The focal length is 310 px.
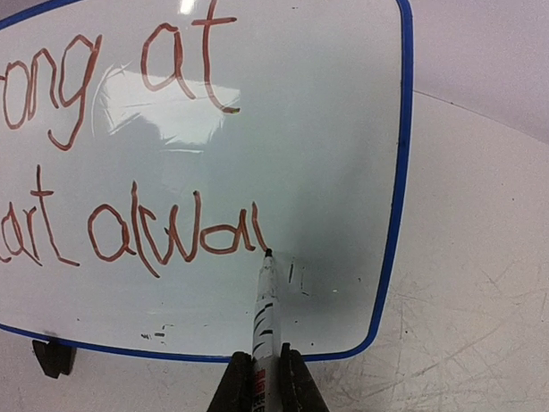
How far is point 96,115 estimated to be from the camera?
4.75 inches

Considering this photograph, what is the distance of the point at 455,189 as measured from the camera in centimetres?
30.1

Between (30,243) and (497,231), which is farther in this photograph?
(497,231)

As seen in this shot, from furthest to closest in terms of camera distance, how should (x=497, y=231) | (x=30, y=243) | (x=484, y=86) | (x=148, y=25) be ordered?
(x=484, y=86) → (x=497, y=231) → (x=30, y=243) → (x=148, y=25)

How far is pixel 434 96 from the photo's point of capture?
1.506 ft

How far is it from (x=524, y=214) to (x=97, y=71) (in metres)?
0.41

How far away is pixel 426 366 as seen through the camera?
0.19m

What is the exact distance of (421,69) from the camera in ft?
1.42

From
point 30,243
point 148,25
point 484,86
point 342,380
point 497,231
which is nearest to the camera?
point 148,25

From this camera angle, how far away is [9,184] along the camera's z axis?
12.9 cm

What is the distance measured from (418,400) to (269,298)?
15.7 cm

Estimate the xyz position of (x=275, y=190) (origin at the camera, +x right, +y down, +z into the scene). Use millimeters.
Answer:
(1, -7, 136)

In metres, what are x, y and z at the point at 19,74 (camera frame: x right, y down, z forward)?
(-0.129, -0.068, 0.110)

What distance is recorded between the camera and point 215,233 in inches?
5.60

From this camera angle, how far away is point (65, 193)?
13.3 cm

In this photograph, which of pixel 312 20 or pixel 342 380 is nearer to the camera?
pixel 312 20

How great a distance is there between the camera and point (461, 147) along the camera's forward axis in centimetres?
34.9

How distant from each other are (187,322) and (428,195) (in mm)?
259

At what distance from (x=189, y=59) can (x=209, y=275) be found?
0.10 meters

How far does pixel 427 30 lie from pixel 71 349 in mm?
577

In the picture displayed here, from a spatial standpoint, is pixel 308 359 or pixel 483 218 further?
pixel 483 218

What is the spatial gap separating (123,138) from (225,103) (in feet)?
0.16

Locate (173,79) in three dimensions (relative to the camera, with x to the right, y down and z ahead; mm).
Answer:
(-42, -53, 117)
